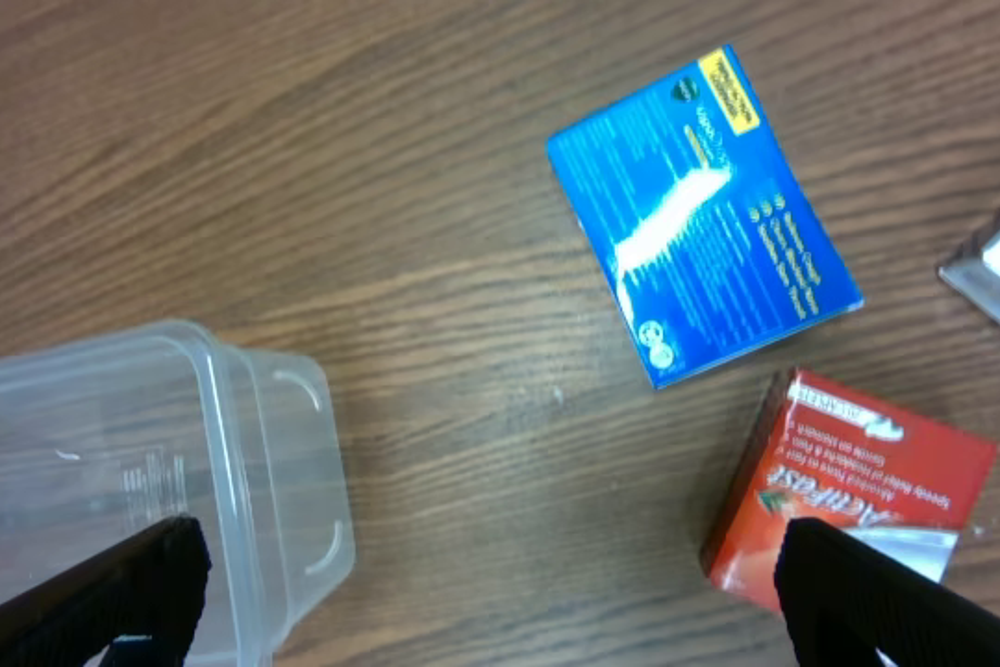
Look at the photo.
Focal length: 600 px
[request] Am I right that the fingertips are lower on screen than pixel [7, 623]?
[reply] No.
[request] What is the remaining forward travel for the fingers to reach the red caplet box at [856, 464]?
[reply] 10.4 cm.
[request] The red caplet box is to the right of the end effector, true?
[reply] Yes.
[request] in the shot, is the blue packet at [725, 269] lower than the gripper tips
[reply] No.
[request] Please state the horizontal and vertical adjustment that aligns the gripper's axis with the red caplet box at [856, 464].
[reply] Right: 13.3 cm, then down: 6.1 cm.
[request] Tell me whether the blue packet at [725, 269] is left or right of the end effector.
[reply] Right.
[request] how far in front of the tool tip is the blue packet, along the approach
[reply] 14.8 cm.
